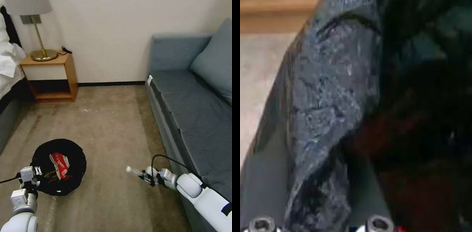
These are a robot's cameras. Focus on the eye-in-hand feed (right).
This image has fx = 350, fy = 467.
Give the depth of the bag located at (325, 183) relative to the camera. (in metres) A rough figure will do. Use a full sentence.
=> The range from the camera to the bag located at (325, 183) is 0.11 metres.
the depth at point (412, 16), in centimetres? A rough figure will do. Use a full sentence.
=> Point (412, 16) is at a depth of 17 centimetres.
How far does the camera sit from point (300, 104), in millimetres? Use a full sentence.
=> The distance from the camera to point (300, 104) is 114 millimetres.
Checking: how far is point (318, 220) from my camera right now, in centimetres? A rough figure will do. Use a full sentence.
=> Looking through the camera, point (318, 220) is about 10 centimetres away.
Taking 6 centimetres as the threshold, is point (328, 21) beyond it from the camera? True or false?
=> True.
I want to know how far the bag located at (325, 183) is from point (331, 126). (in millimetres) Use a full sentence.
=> The direct distance between the bag located at (325, 183) and point (331, 126) works out to 14 millimetres.
